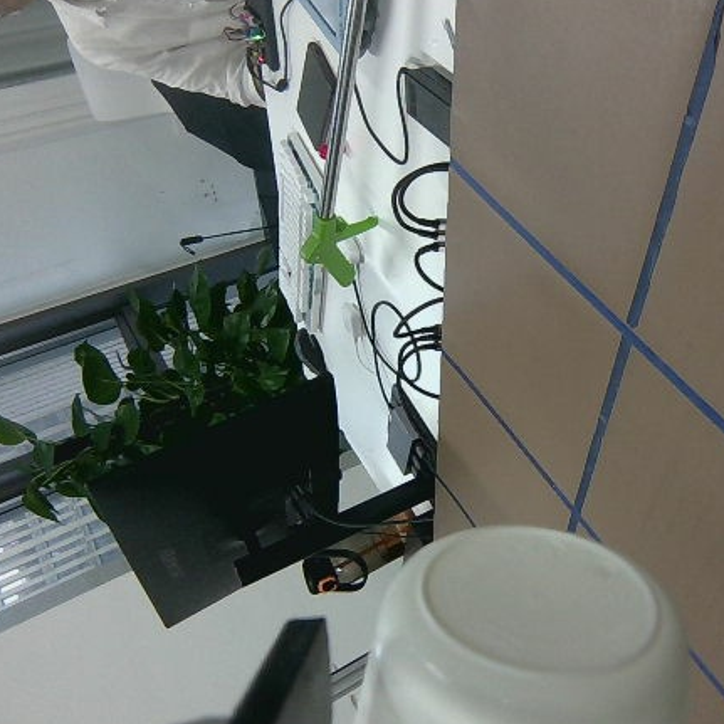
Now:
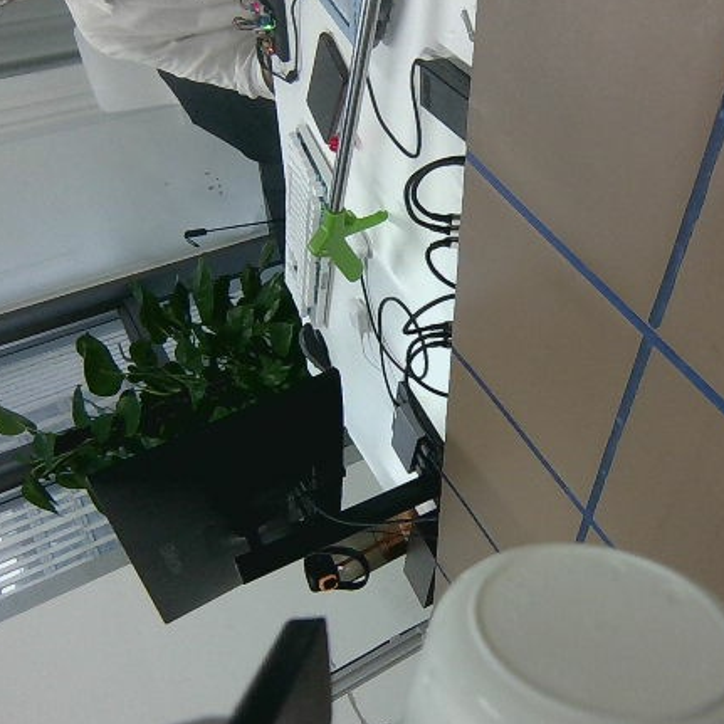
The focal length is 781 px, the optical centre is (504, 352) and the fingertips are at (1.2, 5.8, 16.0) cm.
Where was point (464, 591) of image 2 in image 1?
[414, 570]
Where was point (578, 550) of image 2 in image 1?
[525, 531]
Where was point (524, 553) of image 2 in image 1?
[473, 535]
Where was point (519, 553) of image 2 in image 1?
[468, 536]
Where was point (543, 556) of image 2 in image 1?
[490, 538]
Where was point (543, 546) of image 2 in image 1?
[489, 531]
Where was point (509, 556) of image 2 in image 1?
[457, 539]
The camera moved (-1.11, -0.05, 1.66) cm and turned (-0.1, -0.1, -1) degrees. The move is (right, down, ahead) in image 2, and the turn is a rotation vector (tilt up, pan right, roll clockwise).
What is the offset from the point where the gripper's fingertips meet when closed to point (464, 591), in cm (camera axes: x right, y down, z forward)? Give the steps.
Match in image 1: (414, 570)
Lens distortion: small
Corrected for the turn = (414, 570) rotated by (0.1, 0.1, 1) degrees = (412, 567)
Shift in x = 412 - 464 = -52 px
Pixels from centre = 412 - 504 = -92 px
Depth = (focal length * move right - pixels from centre * move ahead) / shift = (781 * (-1.11) - (-92) * 1.66) / (-52) = (-866.91 - (-152.72)) / (-52) = -714.19 / (-52) = 13.7 cm
Right of the camera = (x - centre x) * depth / focal length = (464 - 504) * 13.7 / 781 = -0.7 cm
Down from the camera = (y - centre y) * depth / focal length = (591 - 352) * 13.7 / 781 = 4.2 cm
From the fingertips = (right, down, depth) - fingertips = (-0.7, 4.2, 13.7) - (1.2, 5.8, 16.0) = (-1.9, -1.6, -2.3) cm
Is that point where the fingertips would close? no
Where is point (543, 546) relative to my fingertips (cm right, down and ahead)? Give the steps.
Match in image 1: (489, 531)
Lens distortion: small
Corrected for the turn = (489, 531) rotated by (0.1, 0.1, 1) degrees = (487, 529)
Shift in x = 487 - 543 = -56 px
Pixels from centre = 487 - 504 = -17 px
Depth = (focal length * move right - pixels from centre * move ahead) / shift = (781 * (-1.11) - (-17) * 1.66) / (-56) = (-866.91 - (-28.22)) / (-56) = -838.69 / (-56) = 15.0 cm
Right of the camera = (x - centre x) * depth / focal length = (543 - 504) * 15.0 / 781 = 0.7 cm
Down from the camera = (y - centre y) * depth / focal length = (546 - 352) * 15.0 / 781 = 3.7 cm
From the fingertips = (right, down, depth) - fingertips = (0.7, 3.7, 15.0) - (1.2, 5.8, 16.0) = (-0.5, -2.1, -1.0) cm
Is that point where the fingertips would close? no
